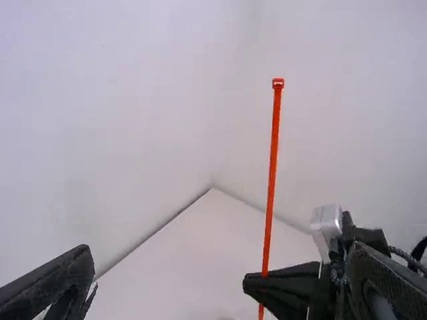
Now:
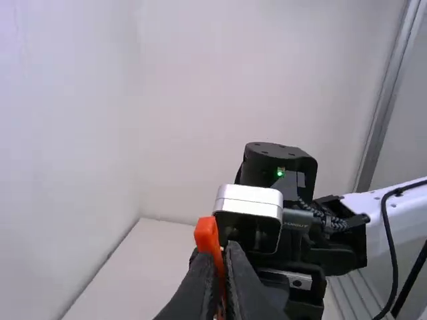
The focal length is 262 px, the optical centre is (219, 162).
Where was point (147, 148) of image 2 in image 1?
[238, 124]
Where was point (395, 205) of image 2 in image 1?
out of view
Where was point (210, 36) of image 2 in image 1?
[337, 24]
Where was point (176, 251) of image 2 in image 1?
[240, 228]
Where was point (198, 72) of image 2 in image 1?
[312, 60]
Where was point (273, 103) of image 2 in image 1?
[386, 109]
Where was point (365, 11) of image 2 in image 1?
out of view
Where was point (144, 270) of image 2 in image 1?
[208, 234]
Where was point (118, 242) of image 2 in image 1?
[190, 202]
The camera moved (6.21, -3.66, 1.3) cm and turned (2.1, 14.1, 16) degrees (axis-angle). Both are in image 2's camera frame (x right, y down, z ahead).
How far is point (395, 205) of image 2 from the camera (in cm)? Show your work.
Same point in image 1: out of view, so can't triangulate
Estimated depth ≈ 28.4 cm
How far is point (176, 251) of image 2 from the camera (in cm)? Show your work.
Same point in image 1: (240, 228)
Lens distortion: small
With the camera's turn undone = (240, 228) rotated by (-2.1, -14.1, -16) degrees = (195, 239)
Shift in x = 195 − 176 = 19 px
Pixels from centre = 195 − 219 = -24 px
Depth = (focal length × move right − pixels from centre × move ahead) ÷ shift = (262 × 6.21 − (-24) × 1.3) ÷ 19 = (1627.02 − (-31.2)) ÷ 19 = 1658.22 ÷ 19 = 87.3 cm
